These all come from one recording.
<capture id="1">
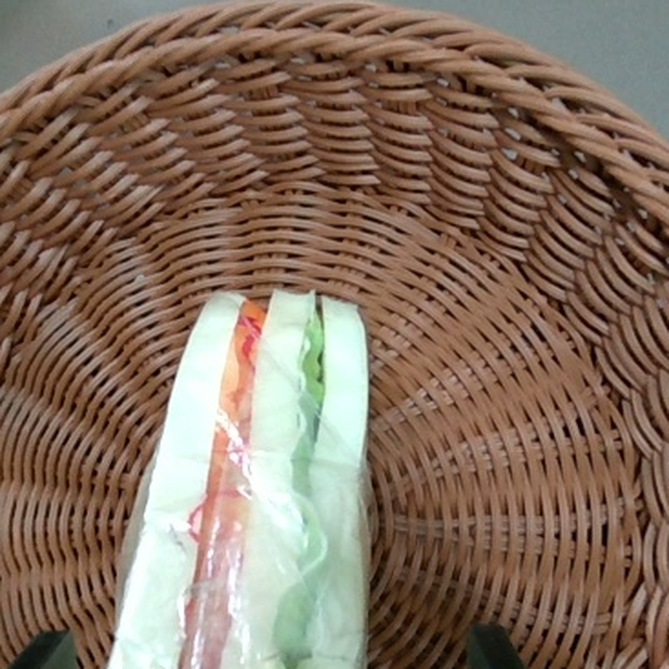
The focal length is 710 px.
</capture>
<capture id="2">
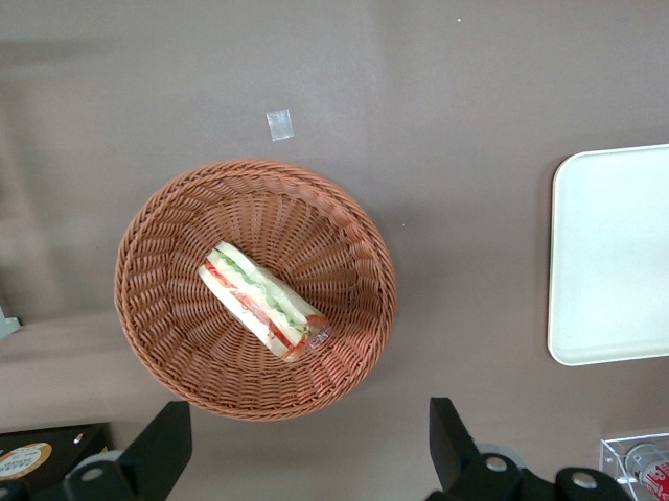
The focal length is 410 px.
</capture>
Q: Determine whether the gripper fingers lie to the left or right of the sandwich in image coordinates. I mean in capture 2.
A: Right
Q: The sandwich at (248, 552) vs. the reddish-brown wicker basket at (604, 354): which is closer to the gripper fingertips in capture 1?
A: The sandwich
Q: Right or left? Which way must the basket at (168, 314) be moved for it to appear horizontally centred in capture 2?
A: Right
